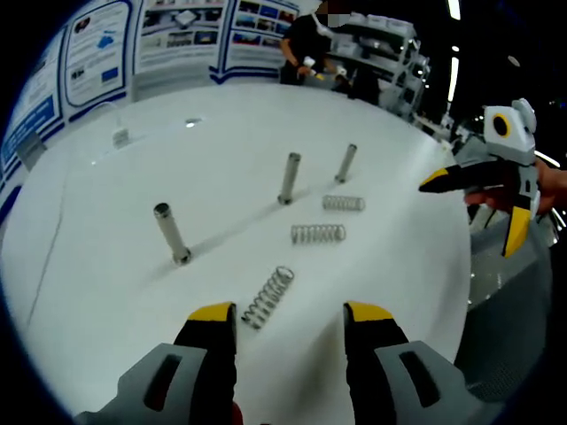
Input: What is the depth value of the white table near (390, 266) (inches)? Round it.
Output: 7 in
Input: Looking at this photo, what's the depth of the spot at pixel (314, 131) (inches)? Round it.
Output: 16 in
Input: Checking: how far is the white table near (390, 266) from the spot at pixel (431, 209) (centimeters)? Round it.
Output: 20 cm
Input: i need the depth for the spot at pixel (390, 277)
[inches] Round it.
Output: 6 in
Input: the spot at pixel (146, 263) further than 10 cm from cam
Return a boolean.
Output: true
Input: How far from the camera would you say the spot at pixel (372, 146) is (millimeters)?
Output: 421 mm
